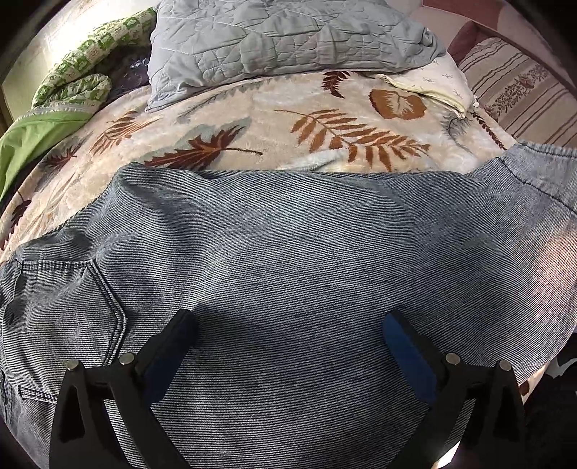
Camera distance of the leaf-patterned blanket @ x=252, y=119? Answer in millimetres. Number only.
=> 231
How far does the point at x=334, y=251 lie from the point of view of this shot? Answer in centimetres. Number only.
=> 12.3
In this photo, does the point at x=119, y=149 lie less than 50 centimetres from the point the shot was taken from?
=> Yep.
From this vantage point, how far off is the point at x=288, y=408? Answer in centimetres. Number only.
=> 8.0
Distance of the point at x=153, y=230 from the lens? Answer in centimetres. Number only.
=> 12.2
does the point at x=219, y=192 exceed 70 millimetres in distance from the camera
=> Yep.
